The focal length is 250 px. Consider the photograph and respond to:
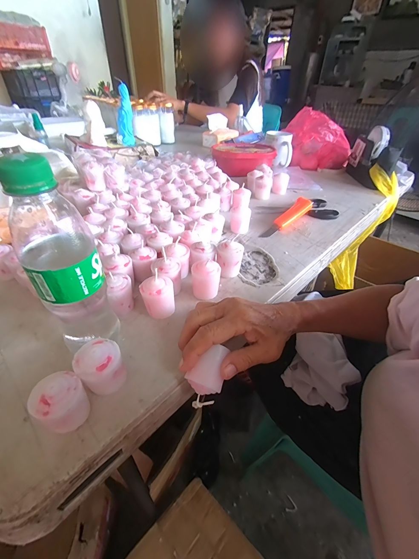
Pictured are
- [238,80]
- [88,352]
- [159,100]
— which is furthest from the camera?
[238,80]

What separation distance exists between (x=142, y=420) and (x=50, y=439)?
2.94 inches

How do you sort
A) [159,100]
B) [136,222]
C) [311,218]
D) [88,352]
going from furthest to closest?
[159,100] > [311,218] > [136,222] > [88,352]

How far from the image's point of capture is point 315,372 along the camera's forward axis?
40.4cm

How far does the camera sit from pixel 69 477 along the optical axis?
196 millimetres

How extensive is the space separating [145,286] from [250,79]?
1.44 m

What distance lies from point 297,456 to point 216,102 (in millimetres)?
1756

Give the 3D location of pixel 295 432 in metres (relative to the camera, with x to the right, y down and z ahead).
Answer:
(0.156, 0.276, 0.456)

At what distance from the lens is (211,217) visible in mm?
443

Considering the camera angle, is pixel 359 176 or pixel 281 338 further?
pixel 359 176

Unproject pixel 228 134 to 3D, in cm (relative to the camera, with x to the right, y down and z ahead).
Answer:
(7.8, -58.6, 102.0)

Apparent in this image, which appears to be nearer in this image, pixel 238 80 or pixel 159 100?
pixel 159 100

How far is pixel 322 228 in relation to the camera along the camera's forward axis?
509 mm

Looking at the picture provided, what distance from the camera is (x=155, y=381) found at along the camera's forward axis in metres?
0.25

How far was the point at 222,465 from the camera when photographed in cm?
82.5

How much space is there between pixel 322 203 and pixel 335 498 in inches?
23.16

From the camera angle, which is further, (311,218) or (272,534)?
(272,534)

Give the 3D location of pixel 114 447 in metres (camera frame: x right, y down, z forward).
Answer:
(-0.083, 0.146, 0.219)

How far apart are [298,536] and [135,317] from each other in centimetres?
86.2

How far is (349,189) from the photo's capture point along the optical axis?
2.251ft

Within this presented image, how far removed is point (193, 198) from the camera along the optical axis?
20.06 inches

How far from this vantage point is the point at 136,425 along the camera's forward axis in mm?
230

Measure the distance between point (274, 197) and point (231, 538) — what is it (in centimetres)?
82.5
